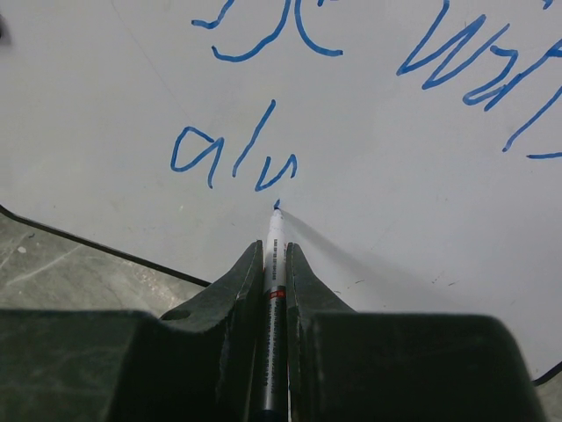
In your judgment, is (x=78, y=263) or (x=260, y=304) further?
(x=78, y=263)

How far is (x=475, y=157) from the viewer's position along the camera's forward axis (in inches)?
6.78

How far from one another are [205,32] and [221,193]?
8.7 cm

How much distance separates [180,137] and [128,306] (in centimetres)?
17.7

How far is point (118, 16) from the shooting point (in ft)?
0.534

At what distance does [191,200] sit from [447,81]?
0.500ft

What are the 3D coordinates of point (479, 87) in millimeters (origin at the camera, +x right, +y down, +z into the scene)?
(87, -56, 155)

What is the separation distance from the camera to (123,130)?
0.638 ft

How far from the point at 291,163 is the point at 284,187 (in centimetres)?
1.6

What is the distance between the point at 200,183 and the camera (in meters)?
0.205

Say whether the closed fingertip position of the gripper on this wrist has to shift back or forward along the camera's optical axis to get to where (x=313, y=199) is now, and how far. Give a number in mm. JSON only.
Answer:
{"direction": "forward", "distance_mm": 50}

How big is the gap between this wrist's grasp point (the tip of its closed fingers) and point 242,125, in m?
0.074

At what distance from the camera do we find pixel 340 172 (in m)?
0.188

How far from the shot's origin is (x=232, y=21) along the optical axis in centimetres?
15.7

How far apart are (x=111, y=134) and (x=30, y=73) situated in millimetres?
50

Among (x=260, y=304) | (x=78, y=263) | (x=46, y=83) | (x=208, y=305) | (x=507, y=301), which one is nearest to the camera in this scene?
(x=208, y=305)

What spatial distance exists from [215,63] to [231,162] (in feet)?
0.171

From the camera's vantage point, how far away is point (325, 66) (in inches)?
6.34

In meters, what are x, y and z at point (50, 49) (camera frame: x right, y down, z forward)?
(-0.122, -0.083, 0.176)

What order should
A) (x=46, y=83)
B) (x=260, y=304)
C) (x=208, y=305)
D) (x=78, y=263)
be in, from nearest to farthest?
(x=208, y=305) → (x=260, y=304) → (x=46, y=83) → (x=78, y=263)

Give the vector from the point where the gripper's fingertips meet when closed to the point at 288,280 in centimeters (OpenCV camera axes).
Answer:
(0.6, 0.2, -4.7)

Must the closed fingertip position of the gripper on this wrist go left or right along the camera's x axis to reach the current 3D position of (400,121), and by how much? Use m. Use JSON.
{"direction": "right", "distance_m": 0.061}

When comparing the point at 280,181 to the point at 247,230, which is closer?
the point at 280,181

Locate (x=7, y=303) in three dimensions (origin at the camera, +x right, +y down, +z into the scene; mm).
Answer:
(-249, 83, 303)

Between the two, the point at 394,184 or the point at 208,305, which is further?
the point at 394,184

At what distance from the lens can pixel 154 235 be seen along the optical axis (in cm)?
23.1

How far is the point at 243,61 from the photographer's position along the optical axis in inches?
6.52
